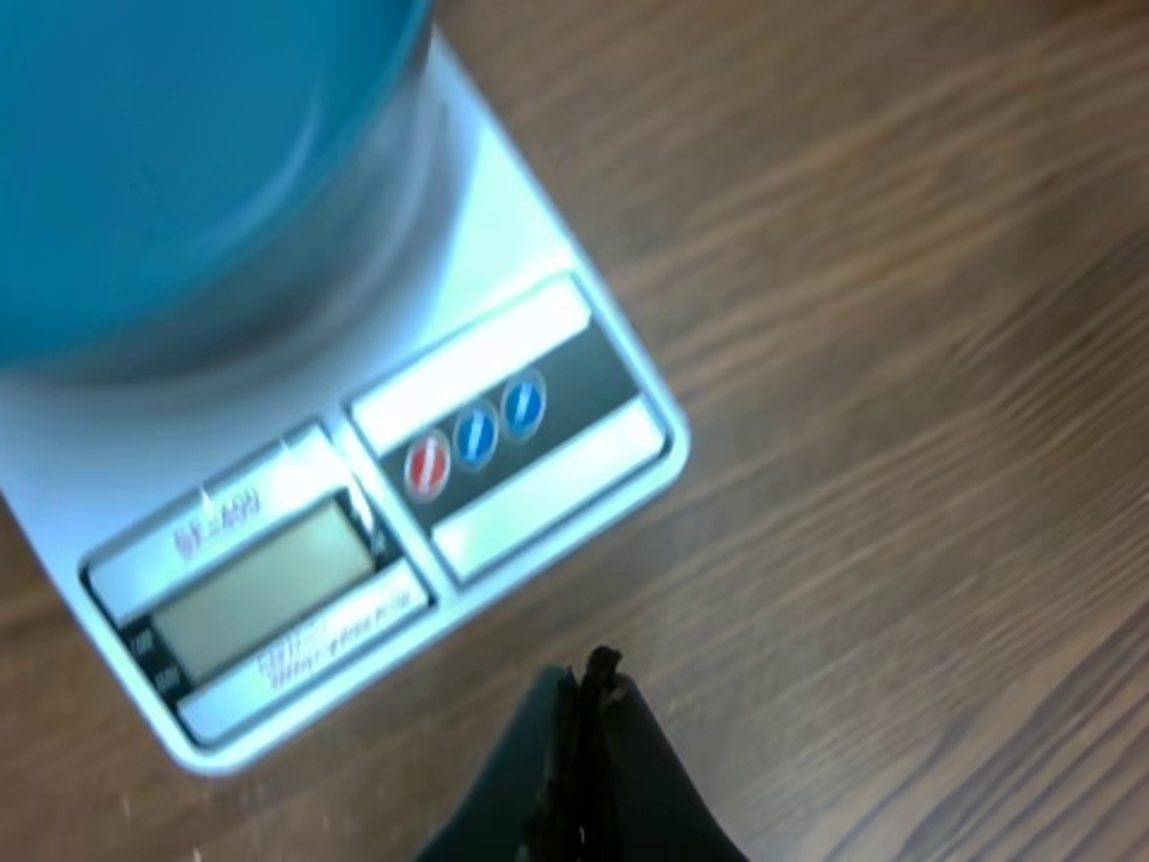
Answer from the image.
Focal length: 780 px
Judging by the image, how wide do you think the display at pixel (269, 587) is? Report lengths in mm. Don't use digits. Twenty millimetres
Estimate the true distance between the scale at pixel (290, 504) and the display at pixel (269, 587). Report lengths in mm. Don't use digits. Twenty-one millimetres
Give an estimate of the overall length of the display at pixel (269, 587). Report lengths in mm. Don't use digits. Fifty-two millimetres
